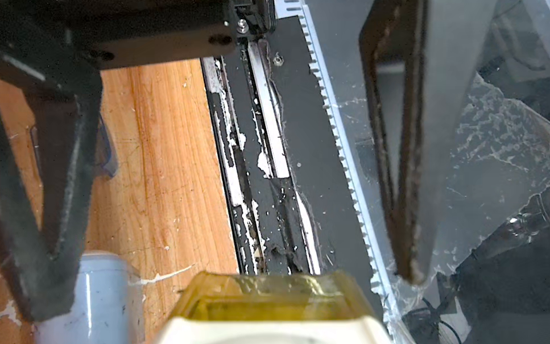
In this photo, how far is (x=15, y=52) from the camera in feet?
0.336

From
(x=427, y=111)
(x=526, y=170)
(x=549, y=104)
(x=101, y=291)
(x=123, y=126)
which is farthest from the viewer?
(x=549, y=104)

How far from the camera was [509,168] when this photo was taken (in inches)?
16.35

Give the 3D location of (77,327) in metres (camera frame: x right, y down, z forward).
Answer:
(-0.115, 0.085, 0.218)

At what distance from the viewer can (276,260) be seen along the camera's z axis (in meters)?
0.340

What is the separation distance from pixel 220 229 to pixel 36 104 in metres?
0.225

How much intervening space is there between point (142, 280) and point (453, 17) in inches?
11.89

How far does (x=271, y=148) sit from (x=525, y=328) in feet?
0.941

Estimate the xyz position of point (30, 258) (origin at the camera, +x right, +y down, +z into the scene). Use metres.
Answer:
(-0.061, 0.021, 0.095)

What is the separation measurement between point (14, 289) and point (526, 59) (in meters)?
0.554

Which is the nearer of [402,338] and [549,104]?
[402,338]

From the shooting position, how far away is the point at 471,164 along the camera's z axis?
408mm

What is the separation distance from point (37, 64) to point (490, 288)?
0.396m

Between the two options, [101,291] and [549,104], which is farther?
[549,104]

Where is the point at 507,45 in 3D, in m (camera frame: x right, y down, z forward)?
(0.283, -0.144, 0.477)

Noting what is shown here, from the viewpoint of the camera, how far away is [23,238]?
9.4 centimetres

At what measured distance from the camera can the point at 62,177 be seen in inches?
4.60

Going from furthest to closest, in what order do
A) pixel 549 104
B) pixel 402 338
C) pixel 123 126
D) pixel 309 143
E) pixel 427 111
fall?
1. pixel 549 104
2. pixel 309 143
3. pixel 123 126
4. pixel 402 338
5. pixel 427 111

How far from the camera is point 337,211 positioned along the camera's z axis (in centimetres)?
36.4

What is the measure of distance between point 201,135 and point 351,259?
17.8cm

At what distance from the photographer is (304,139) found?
1.260 feet

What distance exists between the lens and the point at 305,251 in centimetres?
34.6

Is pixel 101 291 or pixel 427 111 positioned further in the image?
pixel 101 291
